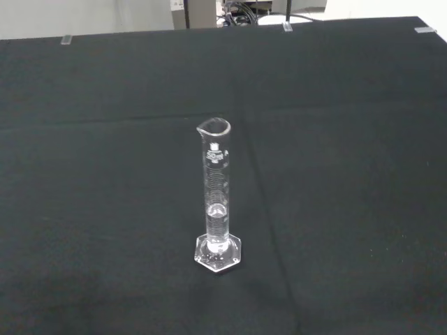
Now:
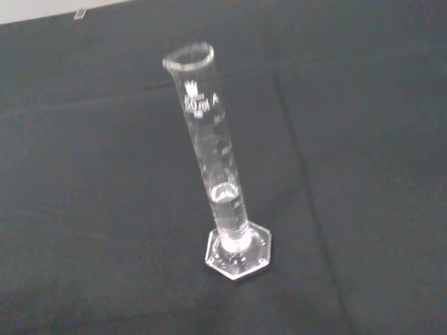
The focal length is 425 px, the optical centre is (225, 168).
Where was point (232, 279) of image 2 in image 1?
[215, 272]
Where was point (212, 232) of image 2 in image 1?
[199, 238]
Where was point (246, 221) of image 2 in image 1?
[227, 231]
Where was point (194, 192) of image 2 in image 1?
[181, 207]
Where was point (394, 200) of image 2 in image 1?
[325, 220]
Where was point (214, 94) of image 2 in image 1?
[226, 150]
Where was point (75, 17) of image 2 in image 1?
[62, 43]
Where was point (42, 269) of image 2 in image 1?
[65, 261]
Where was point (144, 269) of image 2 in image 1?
[148, 263]
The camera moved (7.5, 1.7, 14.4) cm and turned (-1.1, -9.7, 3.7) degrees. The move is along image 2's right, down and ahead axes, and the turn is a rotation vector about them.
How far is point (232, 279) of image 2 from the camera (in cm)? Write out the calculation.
Same point in image 1: (215, 272)
Lens distortion: small
Without the rotation = (215, 272) rotated by (1.1, 9.7, -3.7) degrees = (294, 263)
Shift in x = 294 - 232 = 62 px
Pixels from centre = 294 - 225 = 69 px
Depth = (focal length * move right - pixels from centre * move ahead) / shift = (425 * 7.5 - 69 * 14.4) / 62 = (3187.5 - 993.6) / 62 = 2193.9 / 62 = 35.4 cm
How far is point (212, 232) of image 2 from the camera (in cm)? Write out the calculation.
Same point in image 1: (199, 238)
Lens distortion: small
Without the rotation = (199, 238) rotated by (1.1, 9.7, -3.7) degrees = (275, 229)
Shift in x = 275 - 212 = 63 px
Pixels from centre = 275 - 225 = 50 px
Depth = (focal length * move right - pixels from centre * move ahead) / shift = (425 * 7.5 - 50 * 14.4) / 63 = (3187.5 - 720) / 63 = 2467.5 / 63 = 39.2 cm
